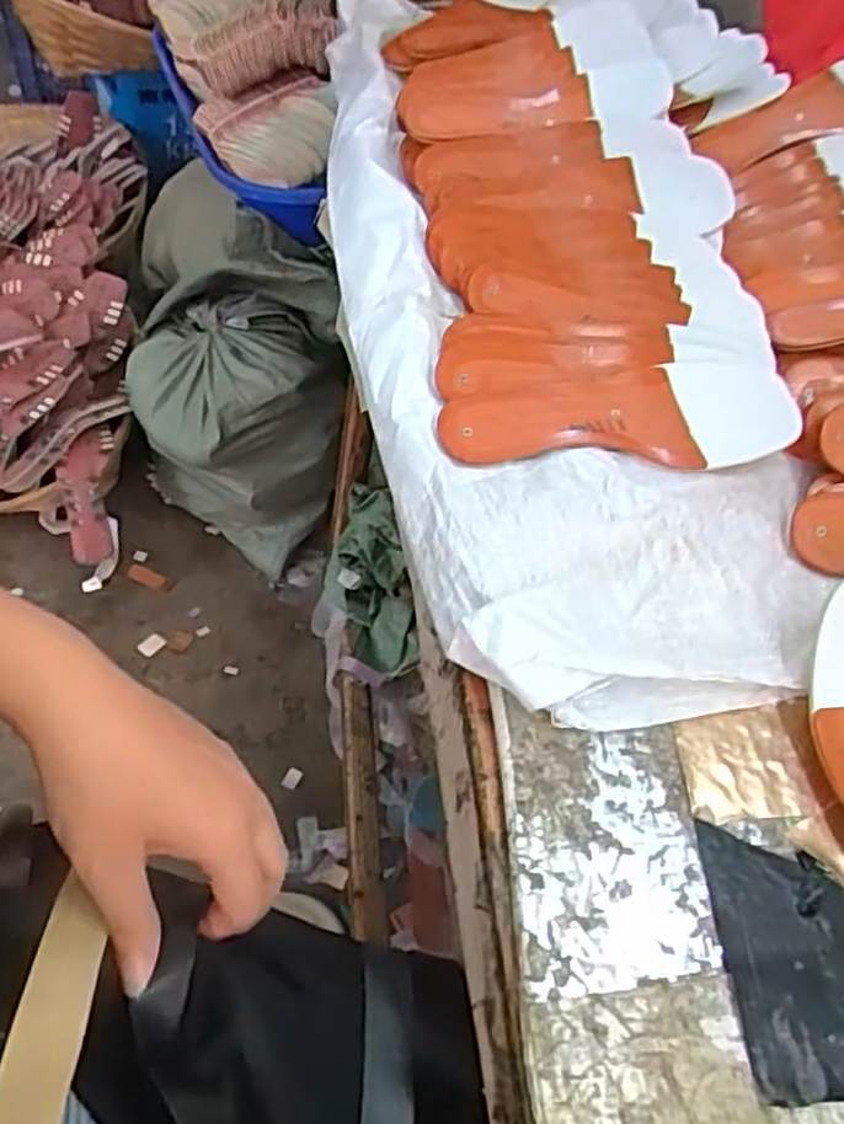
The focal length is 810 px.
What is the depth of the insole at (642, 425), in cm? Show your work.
Edge pixels: (437, 415), (802, 425)
True size ~ 23.3 cm
Size in the image = sqrt((802 - 437)**2 + (425 - 415)**2) = 365 px
Depth = focal length * true size / size in the image = 810 * 23.3 / 365 = 51.7 cm
